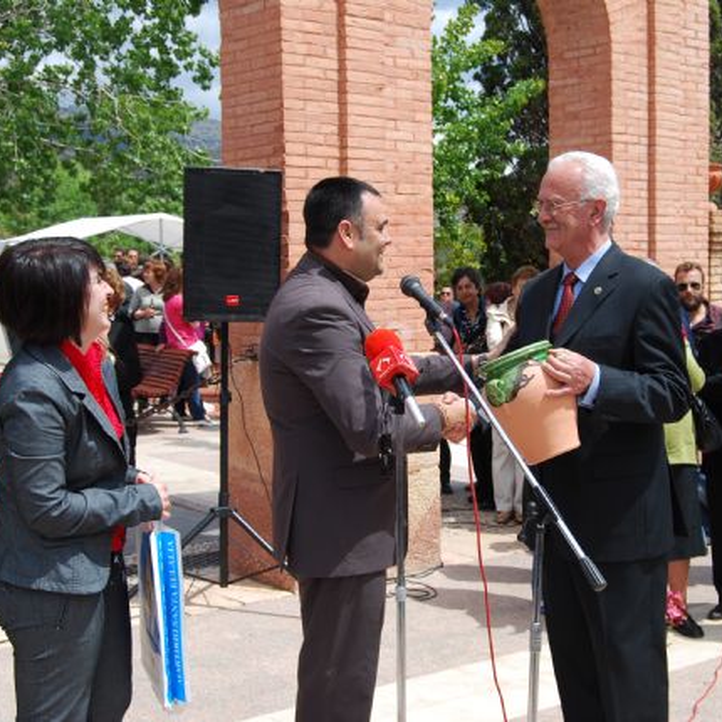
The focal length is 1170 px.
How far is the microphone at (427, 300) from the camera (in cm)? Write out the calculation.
Opposite edges: (403, 276), (445, 324)
True size across the view ≈ 20.9 cm
Apparent size = √((445 − 403)² + (324 − 276)²) = 64 px
Depth = focal length × true size / apparent size = 1170 × 20.9 / 64 = 382.1 cm
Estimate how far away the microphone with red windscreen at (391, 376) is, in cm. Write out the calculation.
Opposite edges: (371, 331), (424, 424)
True size across the view ≈ 33.8 cm
Apparent size = √((424 − 371)² + (424 − 331)²) = 107 px
Depth = focal length × true size / apparent size = 1170 × 33.8 / 107 = 369.6 cm
